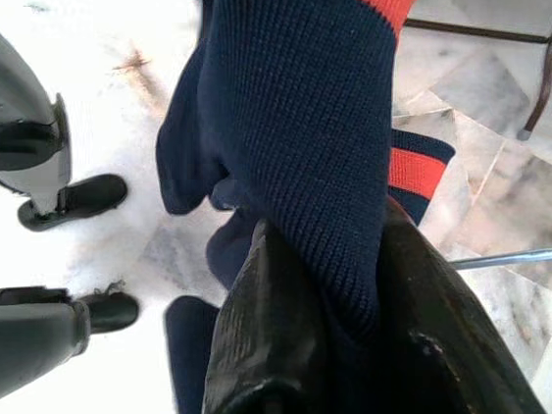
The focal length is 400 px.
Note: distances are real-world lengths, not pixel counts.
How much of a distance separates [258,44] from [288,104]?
0.038ft

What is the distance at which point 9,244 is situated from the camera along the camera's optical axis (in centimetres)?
69.4

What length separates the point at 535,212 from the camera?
0.971m

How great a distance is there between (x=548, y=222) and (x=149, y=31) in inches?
41.00

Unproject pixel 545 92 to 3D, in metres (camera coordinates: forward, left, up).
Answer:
(0.912, -0.635, 0.269)

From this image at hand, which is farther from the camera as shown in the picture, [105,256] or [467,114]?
[467,114]

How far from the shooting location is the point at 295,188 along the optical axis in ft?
0.209

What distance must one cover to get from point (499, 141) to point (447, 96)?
176mm

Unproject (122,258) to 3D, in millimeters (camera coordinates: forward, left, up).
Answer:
(732, 285, -95)

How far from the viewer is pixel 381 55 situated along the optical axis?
0.067 meters

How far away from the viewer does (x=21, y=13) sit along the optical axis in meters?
0.765

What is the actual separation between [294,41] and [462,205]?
975 mm

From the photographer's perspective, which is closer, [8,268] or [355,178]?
[355,178]

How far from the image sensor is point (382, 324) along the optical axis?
0.192 ft

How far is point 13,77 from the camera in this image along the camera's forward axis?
0.343 metres

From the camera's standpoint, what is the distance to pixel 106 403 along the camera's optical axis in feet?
2.325

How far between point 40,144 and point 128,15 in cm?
51.6

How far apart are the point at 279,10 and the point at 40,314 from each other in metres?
0.407

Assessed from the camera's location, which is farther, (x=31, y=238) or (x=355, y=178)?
(x=31, y=238)

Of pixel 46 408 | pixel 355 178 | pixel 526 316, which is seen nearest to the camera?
pixel 355 178

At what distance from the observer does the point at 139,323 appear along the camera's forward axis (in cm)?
72.8

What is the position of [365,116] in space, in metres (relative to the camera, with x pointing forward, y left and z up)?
(0.064, -0.015, 0.015)

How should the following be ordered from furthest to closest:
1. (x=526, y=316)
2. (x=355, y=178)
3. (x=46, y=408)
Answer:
(x=526, y=316), (x=46, y=408), (x=355, y=178)
